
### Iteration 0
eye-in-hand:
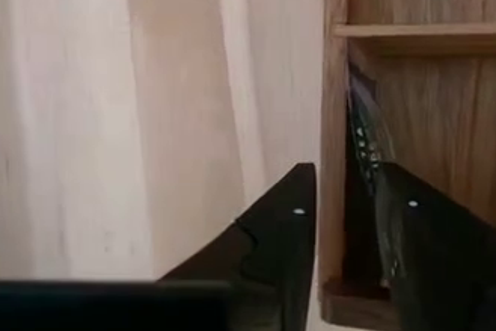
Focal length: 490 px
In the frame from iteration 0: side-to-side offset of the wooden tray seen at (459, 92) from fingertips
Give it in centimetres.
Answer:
Roughly 4.6 cm to the right for the wooden tray seen at (459, 92).

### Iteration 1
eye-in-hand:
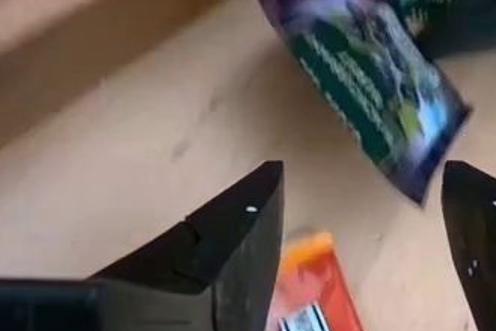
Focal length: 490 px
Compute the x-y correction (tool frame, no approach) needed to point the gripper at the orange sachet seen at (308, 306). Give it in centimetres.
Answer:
Correction is 0.9 cm to the left and 4.1 cm down.

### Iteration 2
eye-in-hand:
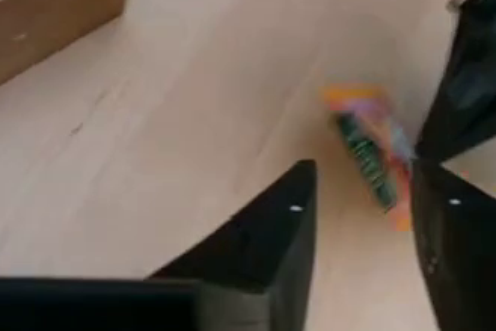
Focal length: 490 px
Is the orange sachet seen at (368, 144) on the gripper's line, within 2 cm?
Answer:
No.
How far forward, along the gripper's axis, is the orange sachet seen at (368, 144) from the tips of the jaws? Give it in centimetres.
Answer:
About 11.9 cm, forward only.
